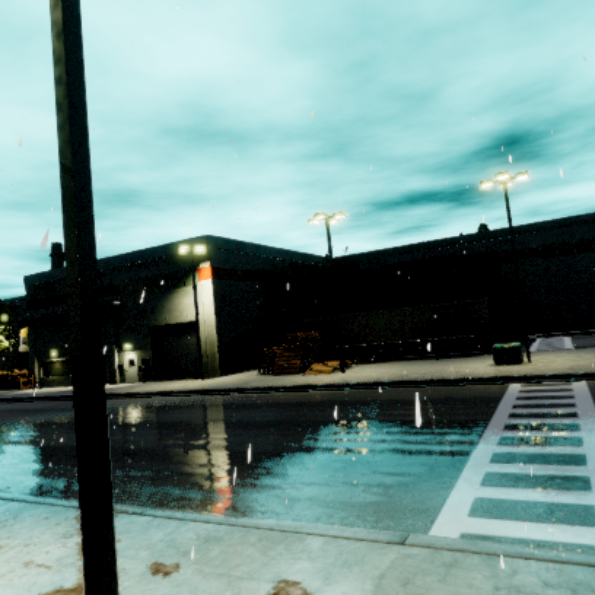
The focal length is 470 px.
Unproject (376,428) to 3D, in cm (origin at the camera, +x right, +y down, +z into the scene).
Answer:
(254, 405, 1446)

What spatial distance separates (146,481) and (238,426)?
5747 mm

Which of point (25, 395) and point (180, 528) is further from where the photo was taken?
point (25, 395)

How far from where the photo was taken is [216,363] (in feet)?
118

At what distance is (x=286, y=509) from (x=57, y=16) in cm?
817

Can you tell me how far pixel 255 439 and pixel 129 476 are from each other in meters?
3.87

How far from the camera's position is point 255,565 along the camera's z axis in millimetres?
6372

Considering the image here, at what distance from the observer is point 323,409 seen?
61.8ft

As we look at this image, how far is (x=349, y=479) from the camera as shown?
1010 cm

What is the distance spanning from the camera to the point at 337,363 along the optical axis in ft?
98.6

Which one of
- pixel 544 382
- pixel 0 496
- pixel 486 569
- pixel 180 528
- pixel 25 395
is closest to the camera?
pixel 486 569

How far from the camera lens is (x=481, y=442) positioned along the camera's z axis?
11.5 meters

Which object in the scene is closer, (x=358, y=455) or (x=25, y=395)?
(x=358, y=455)

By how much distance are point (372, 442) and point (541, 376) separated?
10540mm

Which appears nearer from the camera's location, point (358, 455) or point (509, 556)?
point (509, 556)

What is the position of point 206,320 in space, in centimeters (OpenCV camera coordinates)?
(-677, 171, 3638)

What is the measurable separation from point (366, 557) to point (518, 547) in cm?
193

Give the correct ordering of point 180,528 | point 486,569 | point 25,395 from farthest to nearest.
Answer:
1. point 25,395
2. point 180,528
3. point 486,569

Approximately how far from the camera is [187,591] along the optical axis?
5960 mm

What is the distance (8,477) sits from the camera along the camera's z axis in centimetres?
1396

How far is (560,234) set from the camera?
43339 millimetres

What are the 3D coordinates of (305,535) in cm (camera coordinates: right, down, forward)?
(16, 354, 704)

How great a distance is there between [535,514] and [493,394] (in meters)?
11.0
